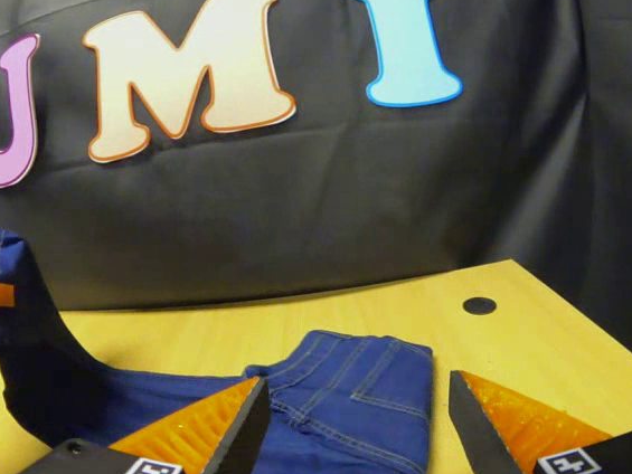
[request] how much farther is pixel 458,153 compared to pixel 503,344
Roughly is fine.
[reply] Roughly 0.15 meters.
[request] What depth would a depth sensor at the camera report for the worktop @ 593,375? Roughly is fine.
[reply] Roughly 0.31 meters.
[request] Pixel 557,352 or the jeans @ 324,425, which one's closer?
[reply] The jeans @ 324,425.
